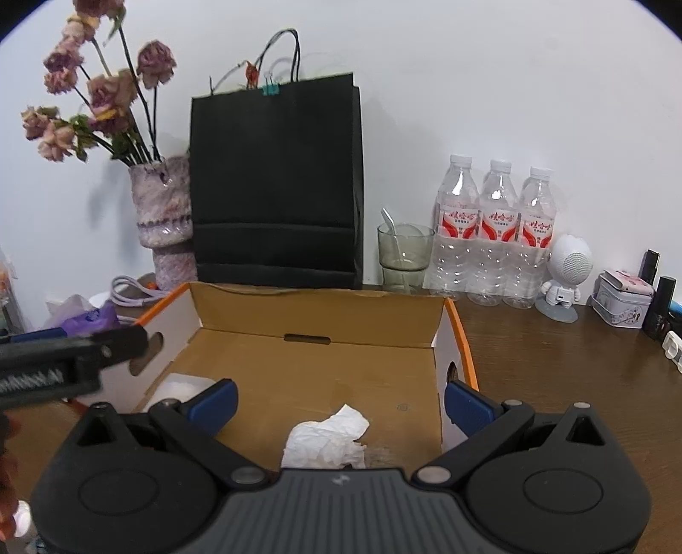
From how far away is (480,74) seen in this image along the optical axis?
0.349 metres

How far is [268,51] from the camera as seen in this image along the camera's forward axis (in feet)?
1.265

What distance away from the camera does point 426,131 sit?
16.34 inches

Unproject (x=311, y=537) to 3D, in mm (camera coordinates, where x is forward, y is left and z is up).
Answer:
(40, 5, -36)

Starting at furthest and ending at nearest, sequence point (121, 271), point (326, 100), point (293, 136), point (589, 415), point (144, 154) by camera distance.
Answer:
point (121, 271)
point (144, 154)
point (293, 136)
point (326, 100)
point (589, 415)

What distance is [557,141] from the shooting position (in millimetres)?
365

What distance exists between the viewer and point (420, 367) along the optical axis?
0.340 m

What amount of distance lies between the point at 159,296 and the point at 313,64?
0.464 m

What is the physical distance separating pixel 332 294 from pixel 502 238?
0.266m

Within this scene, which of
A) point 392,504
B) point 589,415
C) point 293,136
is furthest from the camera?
point 293,136

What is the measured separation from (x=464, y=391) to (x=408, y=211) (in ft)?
1.370

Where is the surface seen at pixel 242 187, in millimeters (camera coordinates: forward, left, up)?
(403, 138, 166)

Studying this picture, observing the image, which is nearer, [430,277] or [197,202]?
[197,202]

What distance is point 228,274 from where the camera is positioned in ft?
1.511

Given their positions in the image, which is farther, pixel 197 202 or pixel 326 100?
pixel 197 202

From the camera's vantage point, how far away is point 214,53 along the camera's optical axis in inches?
15.50

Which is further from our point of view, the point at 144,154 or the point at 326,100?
the point at 144,154

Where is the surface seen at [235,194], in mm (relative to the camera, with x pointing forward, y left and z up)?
(408, 149, 158)

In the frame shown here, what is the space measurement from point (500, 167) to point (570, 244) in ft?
0.535

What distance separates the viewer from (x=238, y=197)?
40.9 centimetres

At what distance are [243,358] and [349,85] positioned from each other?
1.140 feet

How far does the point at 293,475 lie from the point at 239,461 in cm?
1.4

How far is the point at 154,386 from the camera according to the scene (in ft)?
1.004
